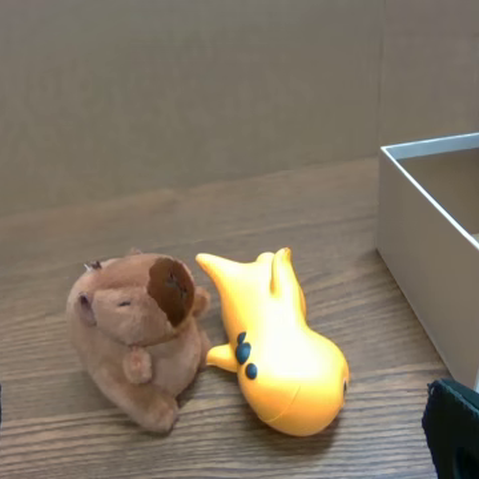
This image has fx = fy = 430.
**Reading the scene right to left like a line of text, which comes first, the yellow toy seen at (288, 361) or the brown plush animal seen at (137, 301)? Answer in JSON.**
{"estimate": "the yellow toy"}

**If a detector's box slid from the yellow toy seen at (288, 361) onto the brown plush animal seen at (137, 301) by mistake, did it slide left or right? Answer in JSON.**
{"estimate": "left"}

